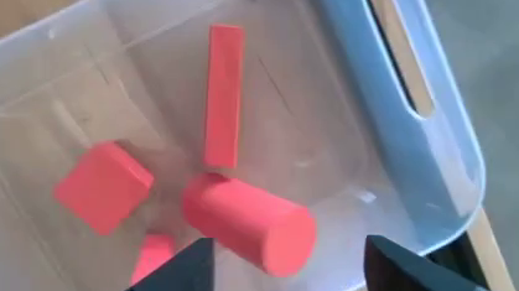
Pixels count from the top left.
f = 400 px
how far ahead of the gripper tips is the red cylinder located at (248, 223) along its axis
Around 5 cm

On which side, left or right, of the fingers is the red cylinder located at (248, 223)?
Left

Wrist camera view: which way, up or down, to aim the gripper at the thin bar located at (222, 94)?
Up

Does the thin bar located at (222, 94) lie on the left-hand or right-hand side of the gripper?
Left

How far ahead of the fingertips, along the approach axis, is the thin bar located at (222, 94)?
Around 9 cm

